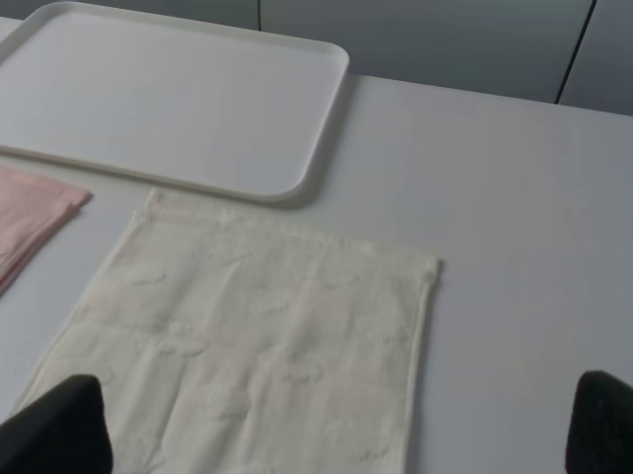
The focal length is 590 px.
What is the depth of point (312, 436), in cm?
37.4
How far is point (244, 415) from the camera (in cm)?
38.2
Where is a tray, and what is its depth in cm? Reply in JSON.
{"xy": [172, 101], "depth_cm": 60.5}
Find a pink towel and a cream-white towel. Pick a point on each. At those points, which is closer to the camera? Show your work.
Pink towel: pixel (36, 202), depth ≈ 50.1 cm
Cream-white towel: pixel (249, 341), depth ≈ 41.8 cm
Comparison: 41.8 < 50.1
Closer: cream-white towel
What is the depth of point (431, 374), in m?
0.408
